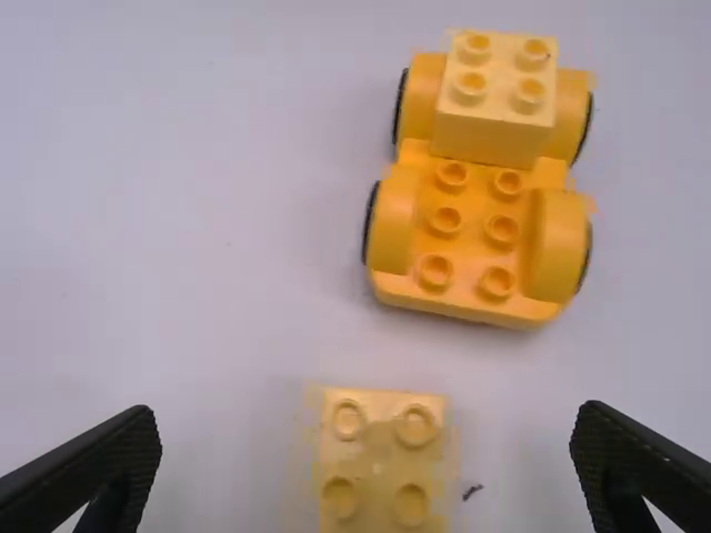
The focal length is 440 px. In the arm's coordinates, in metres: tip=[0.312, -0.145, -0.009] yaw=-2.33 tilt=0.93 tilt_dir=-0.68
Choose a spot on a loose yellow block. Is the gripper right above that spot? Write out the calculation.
Loose yellow block: pixel (379, 458)
Spot straight below the gripper: (371, 433)
Offset right in the image ≈ 0.002 m
Offset up in the image ≈ -0.005 m
Image right, in the arm's axes = (cos(yaw), sin(yaw)) = (cos(-2.33), sin(-2.33)) = (-0.688, -0.725)
Image up, in the arm's axes = (-sin(yaw), cos(yaw)) = (0.725, -0.688)
Move = offset right × image right + offset up × image up = 0.002 × (-0.688, -0.725) + (-0.005) × (0.725, -0.688) = (-0.005, 0.002) m
New position = tip + move = (0.312, -0.145) + (-0.005, 0.002) = (0.307, -0.143) m
Distance to move = √((-0.005)² + 0.002²) = 0.005 m
Lined up (within 0.02 m)? 0.005 < 0.02, so yes
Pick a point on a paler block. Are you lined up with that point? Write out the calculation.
Paler block: pixel (493, 106)
Spot straight below the gripper: (371, 433)
Offset right in the image ≈ 0.036 m
Offset up in the image ≈ 0.083 m
Image right, in the arm's axes = (cos(yaw), sin(yaw)) = (cos(-2.33), sin(-2.33)) = (-0.688, -0.725)
Image up, in the arm's axes = (-sin(yaw), cos(yaw)) = (0.725, -0.688)
Move = offset right × image right + offset up × image up = 0.036 × (-0.688, -0.725) + 0.083 × (0.725, -0.688) = (0.035, -0.083) m
New position = tip + move = (0.312, -0.145) + (0.035, -0.083) = (0.347, -0.228) m
Distance to move = √(0.035² + (-0.083)²) = 0.090 m
Lined up (within 0.02 m)? 0.090 ≥ 0.02, so no
